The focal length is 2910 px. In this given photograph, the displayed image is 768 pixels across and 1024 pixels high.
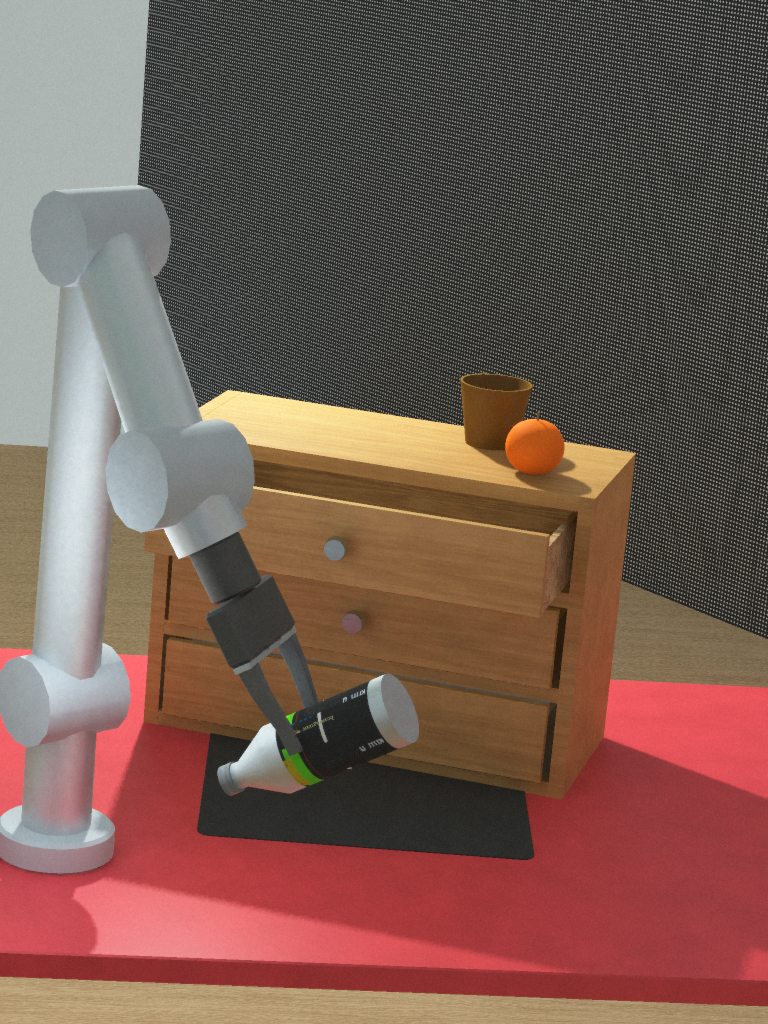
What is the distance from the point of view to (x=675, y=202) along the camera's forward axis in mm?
6960

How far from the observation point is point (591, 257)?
720.1cm

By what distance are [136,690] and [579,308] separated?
12.454 ft

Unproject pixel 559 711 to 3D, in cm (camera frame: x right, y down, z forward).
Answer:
(20.2, 23.0, 335.6)

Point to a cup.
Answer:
(492, 408)

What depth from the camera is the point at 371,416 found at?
11.684 ft

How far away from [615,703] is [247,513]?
26.50 inches

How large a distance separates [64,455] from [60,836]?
415 millimetres

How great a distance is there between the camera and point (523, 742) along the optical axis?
3366 mm

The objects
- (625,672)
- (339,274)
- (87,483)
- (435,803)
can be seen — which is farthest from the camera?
(339,274)

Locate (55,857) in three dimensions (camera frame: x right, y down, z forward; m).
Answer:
(-0.343, 0.361, 3.039)

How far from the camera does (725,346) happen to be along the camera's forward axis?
6.888 meters

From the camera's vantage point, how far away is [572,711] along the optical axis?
3357 millimetres

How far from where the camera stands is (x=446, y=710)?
3.383 meters

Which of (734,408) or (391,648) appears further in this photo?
(734,408)

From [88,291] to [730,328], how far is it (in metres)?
4.180

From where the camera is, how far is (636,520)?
23.571 ft

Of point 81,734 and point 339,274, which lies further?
point 339,274
